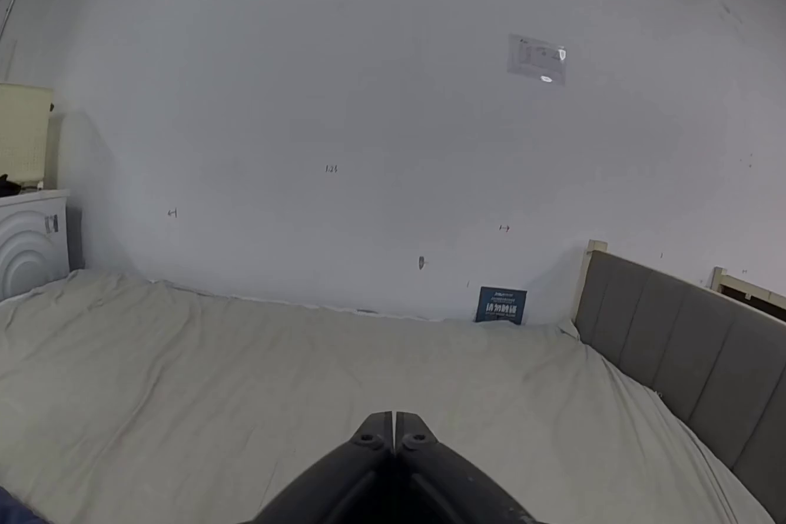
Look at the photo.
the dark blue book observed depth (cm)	117
